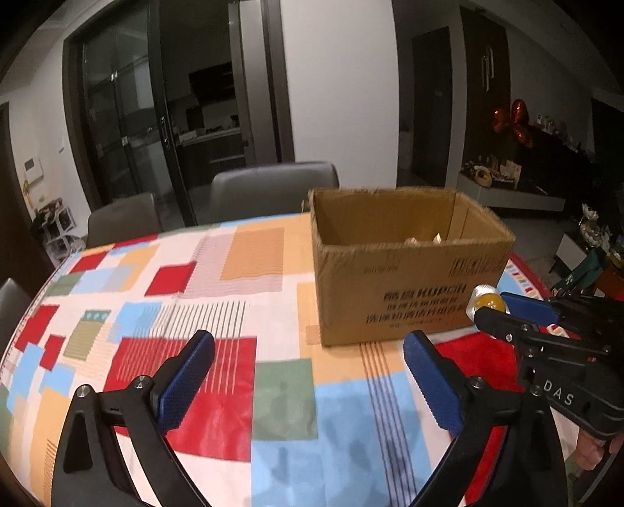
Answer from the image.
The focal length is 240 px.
Figure out the depth difference between the spot at pixel (257, 140) and the closer patchwork-coloured tablecloth near (234, 281)
I need it in cm.
Answer:
About 89.9 cm.
Would you say the spot at pixel (357, 163) or the spot at pixel (288, 351) is farther from the camera?
Answer:
The spot at pixel (357, 163).
What distance is the spot at pixel (485, 402) from the camera at? I need it in cm.
Answer:
About 5.5 cm.
What is the true 3D distance from the spot at pixel (288, 351) to the patchwork-coloured tablecloth near (234, 281)? I need it in cm.
Answer:
About 17.6 cm.
Tell me if the spot at pixel (426, 179) is nearer to the camera than 160 cm. Write 1 for yes and 0 for no.
Answer:
0
Find the depth of the spot at pixel (254, 318). I need it in cm.
Answer:
About 34.1 cm.
Give me the depth of the spot at pixel (474, 285). I need it in cm.
Answer:
About 22.8 cm.
